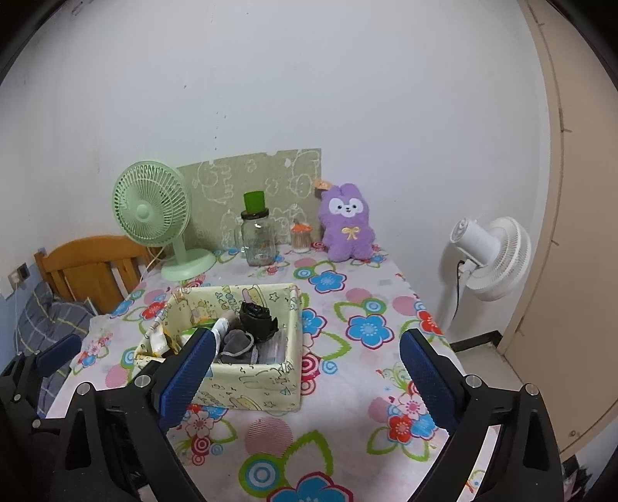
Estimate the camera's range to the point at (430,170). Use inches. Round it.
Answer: approx. 25 in
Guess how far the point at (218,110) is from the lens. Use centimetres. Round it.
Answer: approx. 54 cm
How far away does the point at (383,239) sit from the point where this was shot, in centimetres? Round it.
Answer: approx. 75 cm
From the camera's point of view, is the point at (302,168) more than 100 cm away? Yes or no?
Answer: no
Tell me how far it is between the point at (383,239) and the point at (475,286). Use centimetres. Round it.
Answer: approx. 35 cm
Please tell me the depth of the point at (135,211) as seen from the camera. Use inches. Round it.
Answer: approx. 17 in
